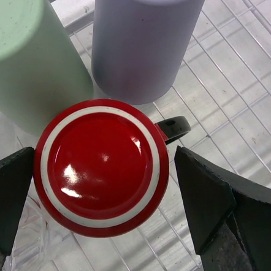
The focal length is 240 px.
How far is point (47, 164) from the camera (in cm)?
13.7
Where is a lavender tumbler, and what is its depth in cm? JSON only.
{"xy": [149, 38], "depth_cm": 13.9}
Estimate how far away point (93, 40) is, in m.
0.19
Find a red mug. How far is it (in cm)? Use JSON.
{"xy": [101, 167], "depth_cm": 13.7}
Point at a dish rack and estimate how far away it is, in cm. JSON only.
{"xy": [235, 117], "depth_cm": 27.8}
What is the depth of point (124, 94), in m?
0.21
